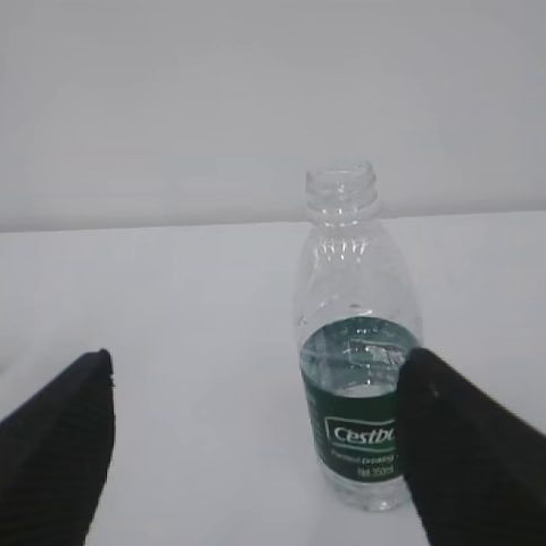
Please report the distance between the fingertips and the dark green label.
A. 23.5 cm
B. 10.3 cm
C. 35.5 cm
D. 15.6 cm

D. 15.6 cm

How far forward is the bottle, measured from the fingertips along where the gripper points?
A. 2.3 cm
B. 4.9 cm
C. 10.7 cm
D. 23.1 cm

C. 10.7 cm

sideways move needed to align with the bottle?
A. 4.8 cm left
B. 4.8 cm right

B. 4.8 cm right

